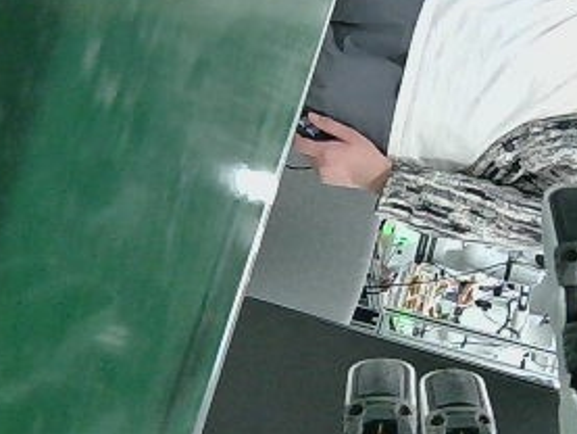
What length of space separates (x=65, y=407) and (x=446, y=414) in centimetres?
11.5

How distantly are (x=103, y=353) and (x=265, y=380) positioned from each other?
1.339 feet

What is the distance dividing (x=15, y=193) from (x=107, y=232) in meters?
0.034

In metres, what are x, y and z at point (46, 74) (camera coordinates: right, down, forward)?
(-0.026, -0.016, 0.112)

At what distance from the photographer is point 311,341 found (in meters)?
0.557

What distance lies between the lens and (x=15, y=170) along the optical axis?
111 millimetres

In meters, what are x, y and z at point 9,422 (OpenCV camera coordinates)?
(-0.037, 0.028, 0.133)

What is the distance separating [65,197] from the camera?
0.420ft

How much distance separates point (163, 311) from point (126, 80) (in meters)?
0.079

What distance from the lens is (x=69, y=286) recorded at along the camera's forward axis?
5.50 inches

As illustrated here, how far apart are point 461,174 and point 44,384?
1205 millimetres

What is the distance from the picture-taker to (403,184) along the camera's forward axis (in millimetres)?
1331

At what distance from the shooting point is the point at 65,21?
0.113m

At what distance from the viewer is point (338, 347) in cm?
55.1

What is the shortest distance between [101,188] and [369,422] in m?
0.112

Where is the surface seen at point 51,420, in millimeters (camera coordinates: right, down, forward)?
(-36, 31, 149)

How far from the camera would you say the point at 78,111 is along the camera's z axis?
0.404ft

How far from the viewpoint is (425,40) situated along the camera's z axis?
51.24 inches
